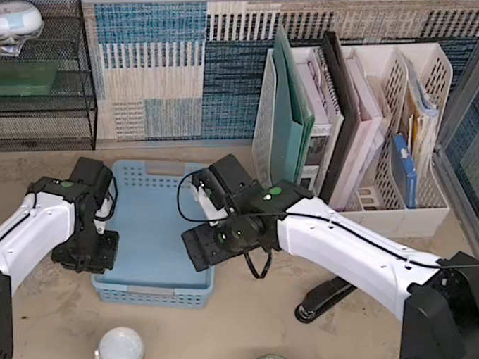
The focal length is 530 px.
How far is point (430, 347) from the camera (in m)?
0.497
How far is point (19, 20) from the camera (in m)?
0.883
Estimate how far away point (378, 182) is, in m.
1.110
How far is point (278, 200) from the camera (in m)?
0.667
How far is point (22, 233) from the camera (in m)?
0.605
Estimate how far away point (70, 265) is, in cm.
86.0
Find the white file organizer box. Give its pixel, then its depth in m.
(367, 122), 0.838 m
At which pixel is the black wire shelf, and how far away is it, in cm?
(17, 85), 95.7 cm
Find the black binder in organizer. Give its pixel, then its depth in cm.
(334, 51), 93.9 cm
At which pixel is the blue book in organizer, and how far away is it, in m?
(400, 143), 0.976 m
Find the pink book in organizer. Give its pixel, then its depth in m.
(361, 169), 0.991 m
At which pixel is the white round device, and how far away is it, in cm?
(1, 18), 87.8 cm
